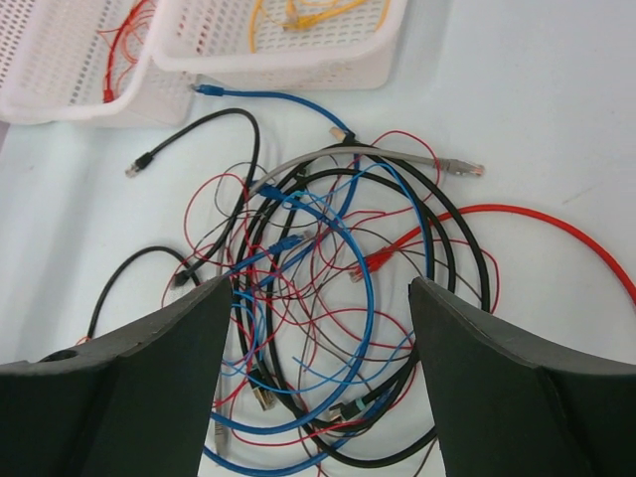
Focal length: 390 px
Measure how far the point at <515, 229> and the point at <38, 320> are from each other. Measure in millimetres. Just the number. 596
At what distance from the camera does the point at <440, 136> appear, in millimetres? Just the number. 366
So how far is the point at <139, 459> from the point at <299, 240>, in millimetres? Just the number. 314
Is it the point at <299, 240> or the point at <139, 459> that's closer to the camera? point at <139, 459>
